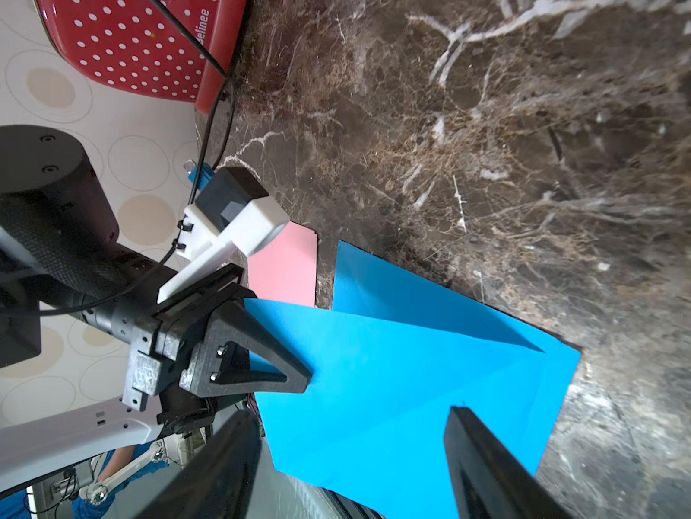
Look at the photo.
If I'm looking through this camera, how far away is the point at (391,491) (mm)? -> Somewhere near 198 mm.
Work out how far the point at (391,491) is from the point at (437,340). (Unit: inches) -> Straight line: 4.4 in.
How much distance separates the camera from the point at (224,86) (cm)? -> Roughly 42.9 cm from the viewpoint.
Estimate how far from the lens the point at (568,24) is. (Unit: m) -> Roughly 0.133 m.
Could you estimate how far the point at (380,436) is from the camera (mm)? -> 189 mm, roughly.
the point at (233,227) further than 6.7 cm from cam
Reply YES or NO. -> YES
